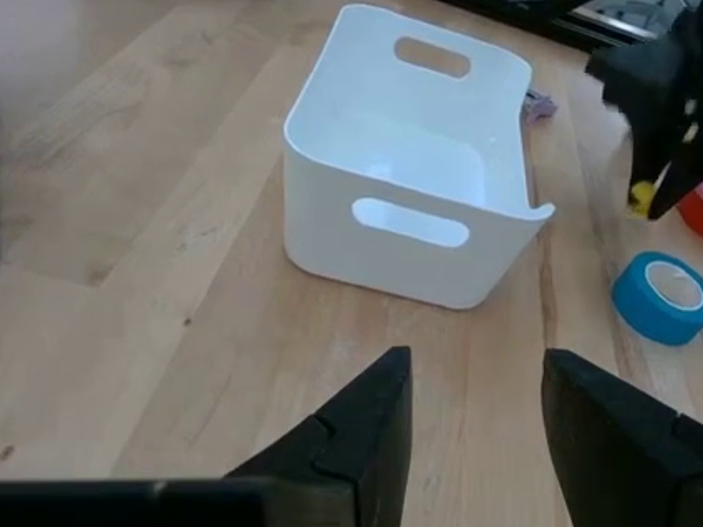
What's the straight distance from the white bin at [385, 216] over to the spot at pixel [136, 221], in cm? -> About 14.0 cm, straight-line.
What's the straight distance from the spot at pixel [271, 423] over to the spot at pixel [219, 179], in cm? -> About 16.8 cm, straight-line.
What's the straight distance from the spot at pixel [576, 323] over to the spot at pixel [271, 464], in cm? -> About 29.9 cm, straight-line.
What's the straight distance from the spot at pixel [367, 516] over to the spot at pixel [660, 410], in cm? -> About 4.3 cm, straight-line.
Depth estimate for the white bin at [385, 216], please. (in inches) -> Its depth is about 10.8 in.
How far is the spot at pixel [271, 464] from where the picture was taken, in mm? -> Roughly 63 mm from the viewpoint.
